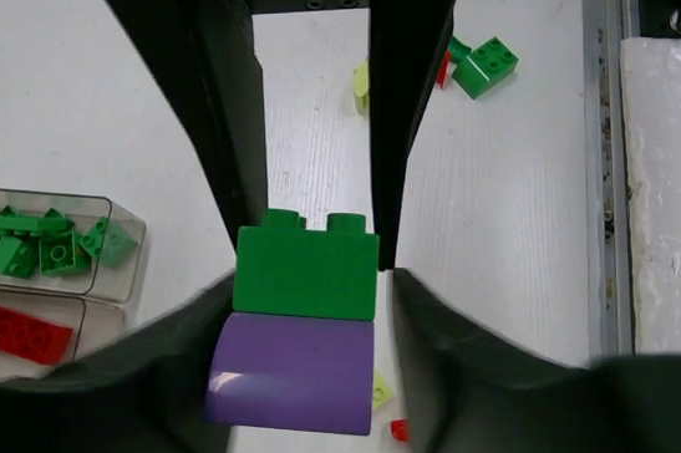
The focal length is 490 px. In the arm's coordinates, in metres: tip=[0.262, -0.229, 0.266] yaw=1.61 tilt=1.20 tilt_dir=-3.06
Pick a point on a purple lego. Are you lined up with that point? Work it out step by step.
Purple lego: pixel (285, 372)
Going straight down, the gripper lands at: (318, 277)
Offset right in the picture ≈ 0.002 m
Offset up in the picture ≈ -0.028 m
Picture right, in the arm's axes = (cos(yaw), sin(yaw)) = (cos(1.61), sin(1.61)) = (-0.039, 0.999)
Picture up, in the arm's axes = (-sin(yaw), cos(yaw)) = (-0.999, -0.039)
Move = offset right × picture right + offset up × picture up = 0.002 × (-0.039, 0.999) + (-0.028) × (-0.999, -0.039) = (0.028, 0.003) m
New position = tip + move = (0.262, -0.229) + (0.028, 0.003) = (0.290, -0.226) m
Length of the move = √(0.028² + 0.003²) = 0.028 m
Lined up (within 0.02 m)? 0.028 ≥ 0.02, so no
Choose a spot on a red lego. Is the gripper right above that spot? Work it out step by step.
Red lego: pixel (14, 332)
Going straight down, the gripper lands at: (318, 277)
Offset right in the picture ≈ -0.284 m
Offset up in the picture ≈ 0.007 m, ignoring height (the point only appears below the landing spot because of the viewpoint)
Picture right, in the arm's axes = (cos(yaw), sin(yaw)) = (cos(1.61), sin(1.61)) = (-0.039, 0.999)
Picture up, in the arm's axes = (-sin(yaw), cos(yaw)) = (-0.999, -0.039)
Move = offset right × picture right + offset up × picture up = -0.284 × (-0.039, 0.999) + 0.007 × (-0.999, -0.039) = (0.004, -0.284) m
New position = tip + move = (0.262, -0.229) + (0.004, -0.284) = (0.266, -0.513) m
Length of the move = √(0.004² + (-0.284)²) = 0.284 m
Lined up (within 0.02 m)? 0.284 ≥ 0.02, so no
